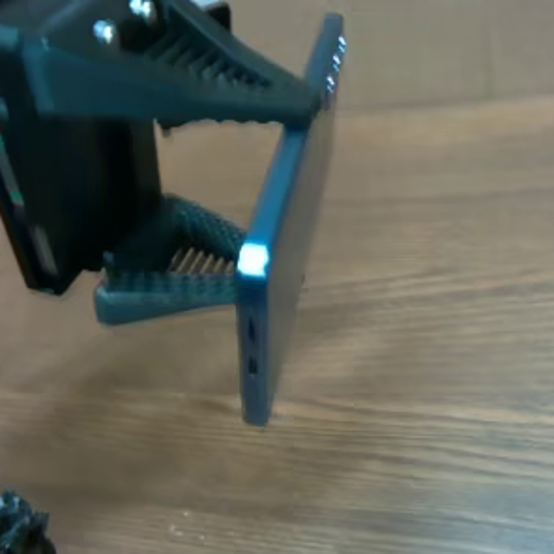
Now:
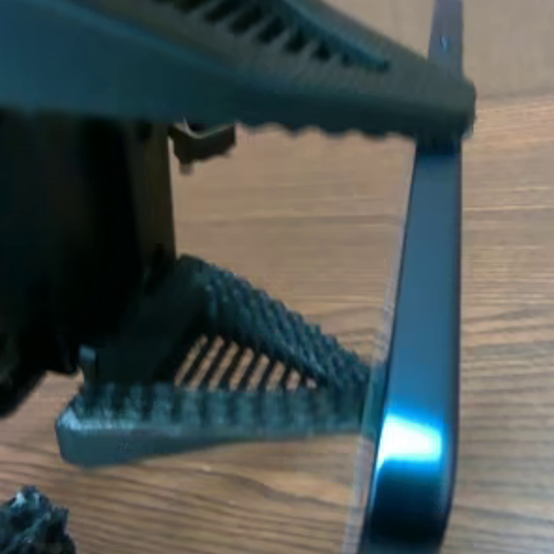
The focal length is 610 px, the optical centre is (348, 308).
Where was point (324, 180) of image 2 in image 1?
hidden
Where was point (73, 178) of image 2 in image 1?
[98, 141]
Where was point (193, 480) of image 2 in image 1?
[169, 404]
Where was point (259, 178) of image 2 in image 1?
[223, 173]
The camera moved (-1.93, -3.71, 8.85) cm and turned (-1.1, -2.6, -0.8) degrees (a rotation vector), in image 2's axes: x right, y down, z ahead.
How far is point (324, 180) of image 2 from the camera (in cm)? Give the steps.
In image 1: hidden, so can't triangulate
Estimated depth: about 49.8 cm
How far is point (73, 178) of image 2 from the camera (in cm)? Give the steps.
In image 1: (98, 141)
Lens distortion: small
Corrected for the turn = (98, 141) rotated by (1.1, 2.6, 0.8) degrees = (131, 128)
Disparity in x = 131 - 73 = 58 px
Pixels from centre = 131 - 348 = -217 px
Depth = (focal length * move right - pixels from centre * move ahead) / disparity = (610 * (-1.93) - (-217) * 8.85) / 58 = (-1177.3 - (-1920.45)) / 58 = 743.15 / 58 = 12.8 cm
